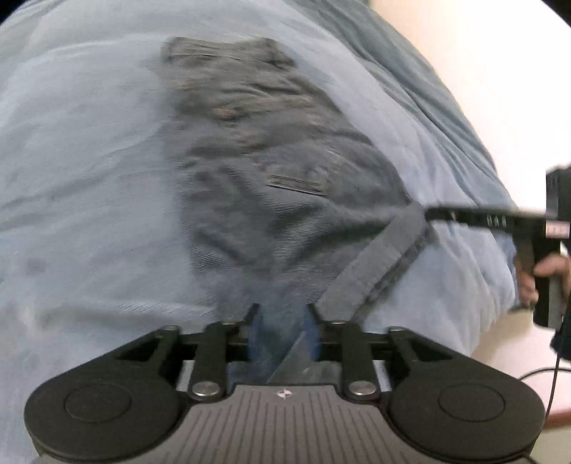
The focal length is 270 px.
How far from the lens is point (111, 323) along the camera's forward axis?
0.504 ft

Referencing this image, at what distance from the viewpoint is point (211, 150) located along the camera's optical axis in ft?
0.73

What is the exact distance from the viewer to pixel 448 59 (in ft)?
2.34

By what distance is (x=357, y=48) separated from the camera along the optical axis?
725 mm

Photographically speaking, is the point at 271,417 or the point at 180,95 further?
the point at 180,95

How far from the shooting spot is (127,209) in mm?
187

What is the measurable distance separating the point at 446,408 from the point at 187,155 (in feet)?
0.80

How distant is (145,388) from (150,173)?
7.73 inches

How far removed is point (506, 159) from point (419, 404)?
40.09 inches

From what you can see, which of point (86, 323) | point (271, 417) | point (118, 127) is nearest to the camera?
point (271, 417)

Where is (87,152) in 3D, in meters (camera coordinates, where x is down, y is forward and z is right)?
(-0.081, 0.181, -0.181)

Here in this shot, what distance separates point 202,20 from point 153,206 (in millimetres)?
342

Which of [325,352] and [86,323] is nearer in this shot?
[325,352]

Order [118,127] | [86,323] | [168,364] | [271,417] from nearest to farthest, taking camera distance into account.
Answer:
1. [271,417]
2. [168,364]
3. [86,323]
4. [118,127]

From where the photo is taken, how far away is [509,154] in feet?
2.17

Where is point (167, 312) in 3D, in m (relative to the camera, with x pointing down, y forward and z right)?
(0.050, 0.174, -0.086)

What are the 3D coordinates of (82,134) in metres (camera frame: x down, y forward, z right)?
(-0.103, 0.182, -0.195)

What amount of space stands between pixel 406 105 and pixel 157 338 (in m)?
0.62

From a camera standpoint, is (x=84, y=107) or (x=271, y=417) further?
(x=84, y=107)

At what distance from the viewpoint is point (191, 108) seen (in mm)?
232

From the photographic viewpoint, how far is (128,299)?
165 mm

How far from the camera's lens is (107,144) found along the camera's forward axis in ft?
0.63

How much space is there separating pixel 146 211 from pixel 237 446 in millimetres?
195
